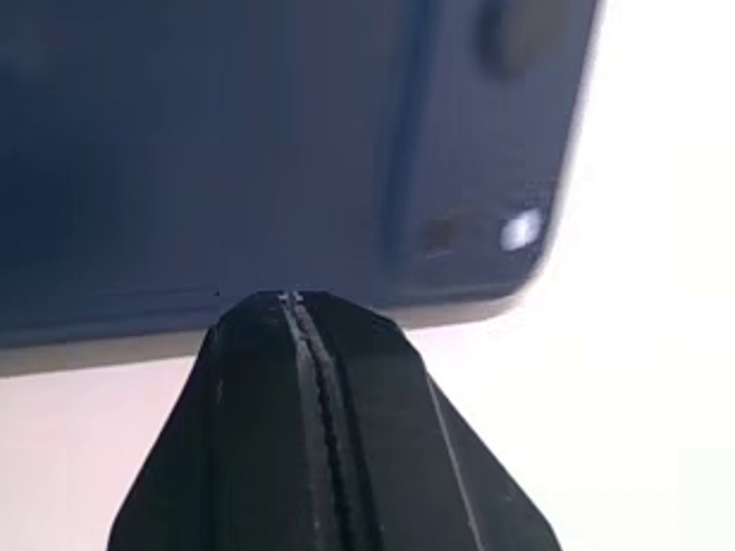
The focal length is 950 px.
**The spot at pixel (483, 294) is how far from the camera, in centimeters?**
18.4

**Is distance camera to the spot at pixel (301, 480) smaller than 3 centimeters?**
no

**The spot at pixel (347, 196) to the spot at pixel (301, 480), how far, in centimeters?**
9.1

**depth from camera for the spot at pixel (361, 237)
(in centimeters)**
15.7

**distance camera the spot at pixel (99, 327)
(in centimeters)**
12.0

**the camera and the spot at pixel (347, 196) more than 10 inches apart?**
no

